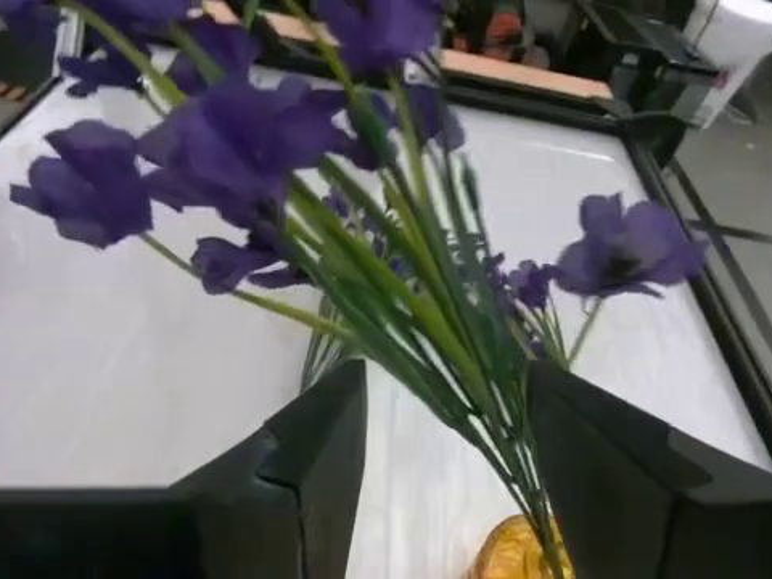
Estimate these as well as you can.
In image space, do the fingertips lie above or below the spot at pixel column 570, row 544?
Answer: above
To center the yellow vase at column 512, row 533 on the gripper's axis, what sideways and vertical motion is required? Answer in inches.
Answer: 1.8 right / 5.9 down
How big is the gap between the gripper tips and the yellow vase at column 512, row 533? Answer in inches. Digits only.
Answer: 7.4
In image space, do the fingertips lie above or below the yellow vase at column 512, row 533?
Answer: above
